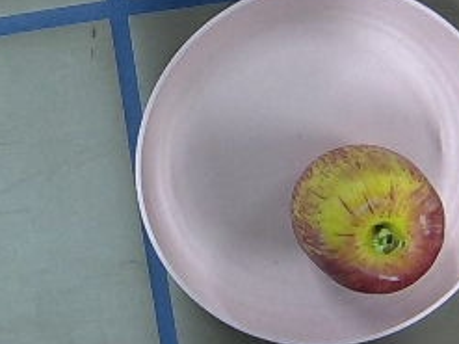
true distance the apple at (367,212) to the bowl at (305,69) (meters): 0.093
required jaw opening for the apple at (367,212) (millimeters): 74
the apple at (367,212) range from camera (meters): 0.411
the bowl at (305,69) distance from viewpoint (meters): 0.471
